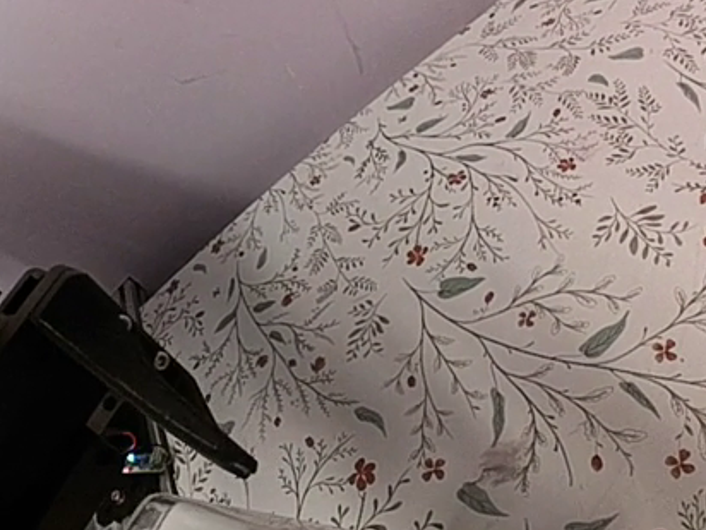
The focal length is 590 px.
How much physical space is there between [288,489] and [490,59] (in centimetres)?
42.5

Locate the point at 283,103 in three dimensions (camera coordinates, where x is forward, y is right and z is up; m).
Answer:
(0.645, -0.079, 0.183)

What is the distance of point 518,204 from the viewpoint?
1.296 ft

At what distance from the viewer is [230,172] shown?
2.159ft

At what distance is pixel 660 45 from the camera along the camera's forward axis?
1.359ft

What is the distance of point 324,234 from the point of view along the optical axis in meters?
0.501

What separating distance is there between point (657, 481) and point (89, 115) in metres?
0.591

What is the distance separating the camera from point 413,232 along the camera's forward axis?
0.437 metres

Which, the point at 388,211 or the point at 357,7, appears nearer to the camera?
the point at 388,211

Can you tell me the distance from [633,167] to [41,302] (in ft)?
1.156

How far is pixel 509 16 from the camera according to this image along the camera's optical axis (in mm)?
569

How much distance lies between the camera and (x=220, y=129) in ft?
2.068

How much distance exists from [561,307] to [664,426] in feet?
0.321

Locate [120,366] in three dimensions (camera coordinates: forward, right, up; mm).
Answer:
(147, -62, -27)

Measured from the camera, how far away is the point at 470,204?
1.384 ft

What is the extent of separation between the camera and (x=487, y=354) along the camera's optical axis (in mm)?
335

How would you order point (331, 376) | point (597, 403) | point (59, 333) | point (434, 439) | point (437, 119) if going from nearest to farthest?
point (59, 333), point (597, 403), point (434, 439), point (331, 376), point (437, 119)

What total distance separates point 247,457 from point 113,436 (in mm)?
80

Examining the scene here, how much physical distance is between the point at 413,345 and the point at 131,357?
244mm

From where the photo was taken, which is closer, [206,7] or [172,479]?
[172,479]

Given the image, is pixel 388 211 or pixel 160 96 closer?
pixel 388 211

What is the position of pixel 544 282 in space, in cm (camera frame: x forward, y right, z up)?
(34.3, 11.6, -1.0)

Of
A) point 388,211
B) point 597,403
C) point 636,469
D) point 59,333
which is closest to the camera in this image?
point 59,333
